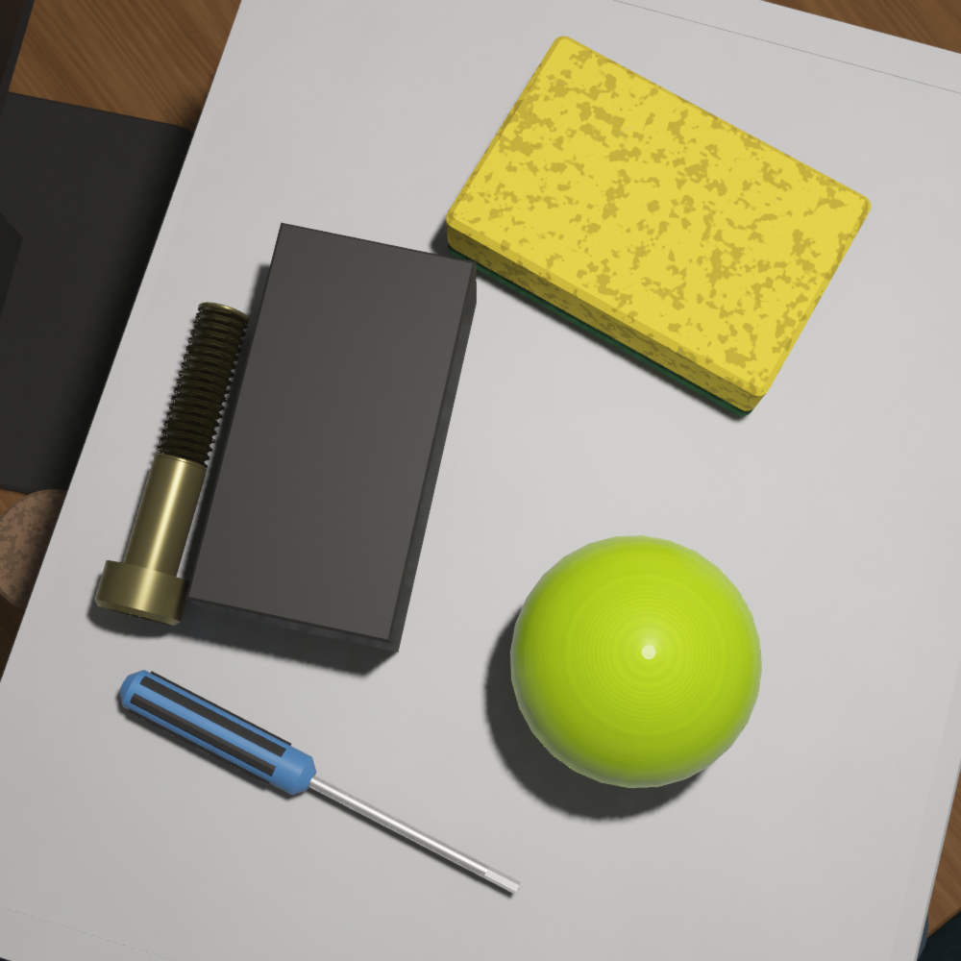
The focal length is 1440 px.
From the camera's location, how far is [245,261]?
44.0 cm

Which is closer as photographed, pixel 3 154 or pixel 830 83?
pixel 830 83

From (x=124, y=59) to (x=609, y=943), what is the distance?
0.610m

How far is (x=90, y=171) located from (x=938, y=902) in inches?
23.55

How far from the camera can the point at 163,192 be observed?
798mm

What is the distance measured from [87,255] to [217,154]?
1.217 feet

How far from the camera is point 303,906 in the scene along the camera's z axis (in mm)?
405

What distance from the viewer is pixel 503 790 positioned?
0.411 metres

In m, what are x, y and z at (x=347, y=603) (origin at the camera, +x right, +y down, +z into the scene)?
(-0.035, 0.033, 0.382)

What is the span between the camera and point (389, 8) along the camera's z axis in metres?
0.455

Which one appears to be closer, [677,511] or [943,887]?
[677,511]

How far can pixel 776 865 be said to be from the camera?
40.7cm

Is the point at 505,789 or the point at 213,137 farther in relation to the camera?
the point at 213,137

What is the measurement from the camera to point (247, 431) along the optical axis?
15.40 inches

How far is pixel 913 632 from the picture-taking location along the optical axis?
419mm

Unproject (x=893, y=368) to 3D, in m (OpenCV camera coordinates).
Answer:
(0.124, -0.034, 0.433)

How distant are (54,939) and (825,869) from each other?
0.218m
